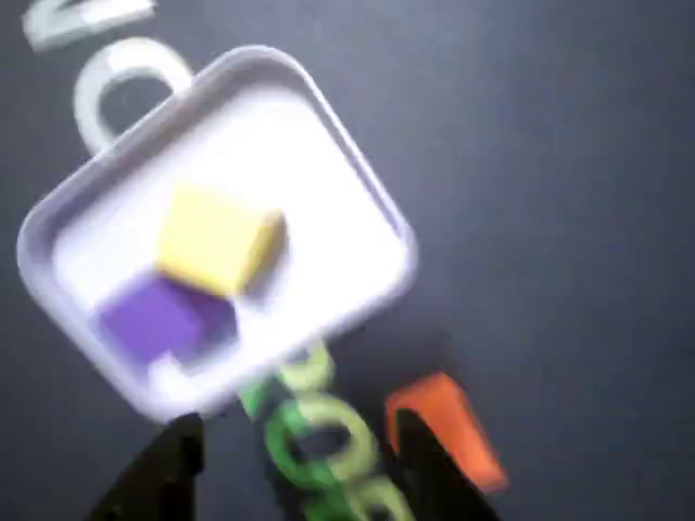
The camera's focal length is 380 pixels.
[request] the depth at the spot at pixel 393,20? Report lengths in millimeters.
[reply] approx. 106mm
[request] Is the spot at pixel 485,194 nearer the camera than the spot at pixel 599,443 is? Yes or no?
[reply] yes
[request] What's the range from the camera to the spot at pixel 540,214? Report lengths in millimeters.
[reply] approx. 121mm
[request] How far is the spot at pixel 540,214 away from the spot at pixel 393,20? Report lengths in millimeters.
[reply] approx. 73mm
